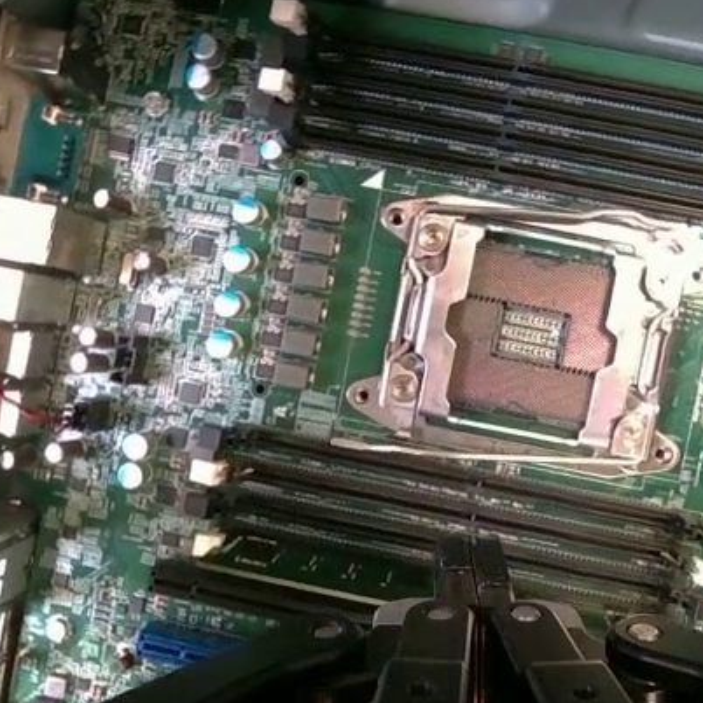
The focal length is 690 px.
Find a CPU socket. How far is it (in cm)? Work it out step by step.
Location: (534, 319)
Opposite edges: (395, 310), (669, 347)
Apparent size = sqrt((669 - 395)**2 + (347 - 310)**2) = 276 px
Real size ~ 8.2 cm
Distance = focal length * real size / apparent size = 690 * 8.2 / 276 = 20.5 cm
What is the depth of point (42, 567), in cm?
22.0
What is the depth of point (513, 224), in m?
0.207
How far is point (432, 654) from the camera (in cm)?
9.4
